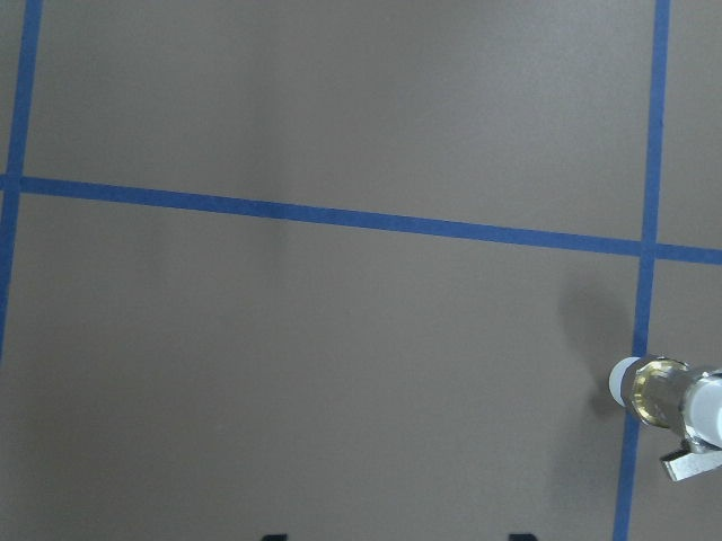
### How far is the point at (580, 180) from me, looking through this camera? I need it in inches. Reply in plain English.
Looking through the camera, the point at (580, 180) is about 13.3 inches away.

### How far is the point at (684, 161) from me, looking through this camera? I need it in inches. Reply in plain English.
Looking through the camera, the point at (684, 161) is about 13.4 inches away.

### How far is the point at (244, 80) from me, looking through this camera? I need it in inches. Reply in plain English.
Looking through the camera, the point at (244, 80) is about 12.9 inches away.

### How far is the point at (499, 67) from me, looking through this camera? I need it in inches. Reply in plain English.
Looking through the camera, the point at (499, 67) is about 13.2 inches away.

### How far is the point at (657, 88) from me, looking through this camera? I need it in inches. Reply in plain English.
Looking through the camera, the point at (657, 88) is about 13.4 inches away.

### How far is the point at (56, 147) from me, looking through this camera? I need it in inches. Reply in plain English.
Looking through the camera, the point at (56, 147) is about 12.7 inches away.

